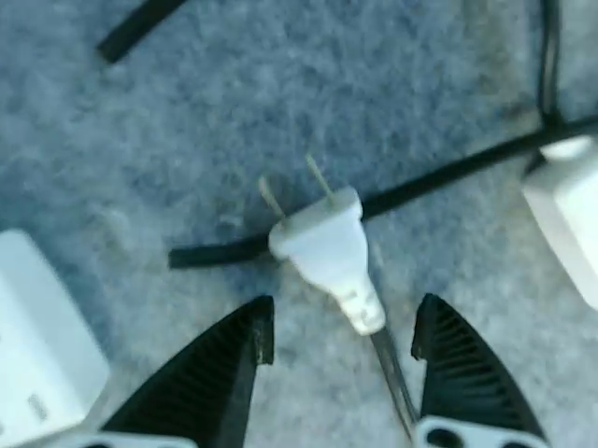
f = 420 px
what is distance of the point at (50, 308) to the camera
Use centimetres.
12.0 cm

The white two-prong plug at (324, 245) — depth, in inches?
5.0 in

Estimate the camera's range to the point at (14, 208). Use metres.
0.120 m

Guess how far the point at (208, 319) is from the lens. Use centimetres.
13.8 cm

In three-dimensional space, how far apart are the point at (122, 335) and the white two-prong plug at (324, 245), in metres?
0.070 m

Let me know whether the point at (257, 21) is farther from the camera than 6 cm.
yes

